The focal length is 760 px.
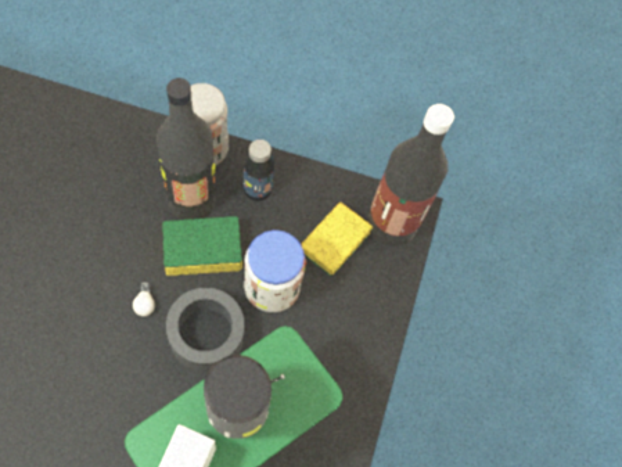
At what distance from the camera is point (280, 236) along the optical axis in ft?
3.36

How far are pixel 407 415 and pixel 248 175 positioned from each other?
3.128ft

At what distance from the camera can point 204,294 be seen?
3.470 feet

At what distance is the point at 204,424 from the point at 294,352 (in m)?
0.14

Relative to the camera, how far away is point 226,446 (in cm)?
89.2

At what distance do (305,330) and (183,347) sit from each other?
0.599ft

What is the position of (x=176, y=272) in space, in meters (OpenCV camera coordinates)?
(-0.198, 0.058, 1.105)

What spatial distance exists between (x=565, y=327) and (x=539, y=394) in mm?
189

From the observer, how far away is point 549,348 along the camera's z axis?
6.396 ft

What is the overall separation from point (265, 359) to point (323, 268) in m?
0.23

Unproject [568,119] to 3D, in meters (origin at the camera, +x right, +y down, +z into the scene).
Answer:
(0.717, -0.320, 2.233)

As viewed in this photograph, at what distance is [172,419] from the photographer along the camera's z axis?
898mm

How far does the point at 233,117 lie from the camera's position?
2146 mm

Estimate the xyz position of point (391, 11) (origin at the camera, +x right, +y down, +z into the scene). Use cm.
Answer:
(24.2, -67.5, 234.6)

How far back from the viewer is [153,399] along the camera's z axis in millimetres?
1038

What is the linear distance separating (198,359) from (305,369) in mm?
165

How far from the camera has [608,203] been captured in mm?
2133

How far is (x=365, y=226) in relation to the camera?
114.9cm
